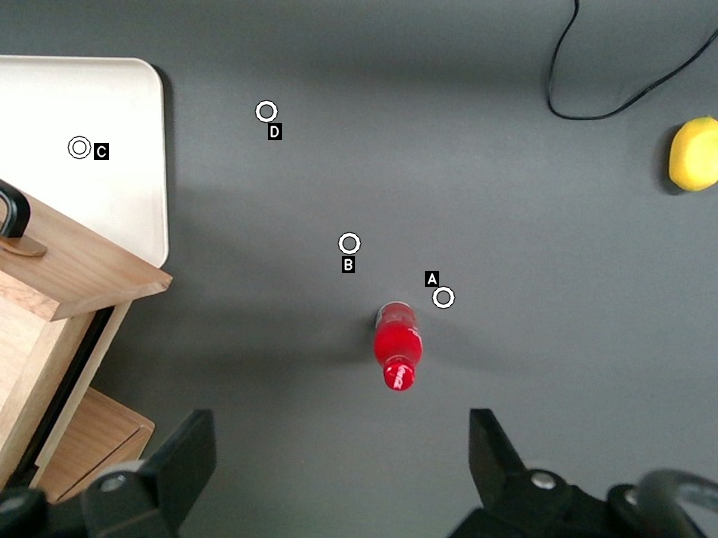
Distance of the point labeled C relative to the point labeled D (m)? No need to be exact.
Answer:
Around 0.25 m.
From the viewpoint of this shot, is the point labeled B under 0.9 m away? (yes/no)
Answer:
Yes.
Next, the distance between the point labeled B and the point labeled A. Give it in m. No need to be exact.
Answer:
Around 0.14 m.
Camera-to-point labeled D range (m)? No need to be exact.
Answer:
Around 0.54 m.
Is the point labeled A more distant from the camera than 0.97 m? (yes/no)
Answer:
No.
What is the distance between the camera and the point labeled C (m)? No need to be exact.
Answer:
Around 0.55 m.
